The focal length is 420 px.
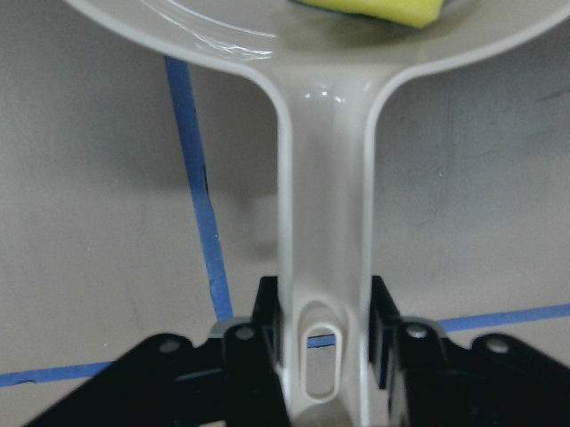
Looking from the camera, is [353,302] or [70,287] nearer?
[353,302]

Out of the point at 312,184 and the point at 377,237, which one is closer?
the point at 312,184

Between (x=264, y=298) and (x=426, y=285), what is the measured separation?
14.6 centimetres

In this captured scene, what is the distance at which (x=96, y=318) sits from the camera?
238 mm

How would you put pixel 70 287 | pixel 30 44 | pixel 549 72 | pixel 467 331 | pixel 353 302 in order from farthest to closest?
pixel 467 331
pixel 70 287
pixel 549 72
pixel 30 44
pixel 353 302

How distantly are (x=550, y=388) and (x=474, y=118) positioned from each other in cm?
15.5

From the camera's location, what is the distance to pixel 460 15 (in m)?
0.171

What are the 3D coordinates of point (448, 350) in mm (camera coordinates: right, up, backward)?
(40, -36, -107)

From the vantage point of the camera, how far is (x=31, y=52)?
0.182m

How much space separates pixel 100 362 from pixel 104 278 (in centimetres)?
5.9

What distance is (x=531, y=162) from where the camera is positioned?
0.225 meters

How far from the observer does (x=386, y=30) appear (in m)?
0.170

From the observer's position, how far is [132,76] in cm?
19.0

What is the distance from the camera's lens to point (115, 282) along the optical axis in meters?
0.230

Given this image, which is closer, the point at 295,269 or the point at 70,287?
the point at 295,269

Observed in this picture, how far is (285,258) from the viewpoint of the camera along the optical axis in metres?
0.144

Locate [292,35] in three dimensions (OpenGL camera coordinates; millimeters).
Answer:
(0, 73, -172)

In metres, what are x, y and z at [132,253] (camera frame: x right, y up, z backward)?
(-0.086, -0.023, -0.224)

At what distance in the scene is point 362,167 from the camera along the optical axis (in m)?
0.144

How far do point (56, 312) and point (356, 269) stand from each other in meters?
0.183

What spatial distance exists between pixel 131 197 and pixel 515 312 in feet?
0.788

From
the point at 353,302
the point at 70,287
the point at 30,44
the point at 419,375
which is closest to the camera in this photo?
the point at 419,375

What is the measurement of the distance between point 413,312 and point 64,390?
22.0 centimetres
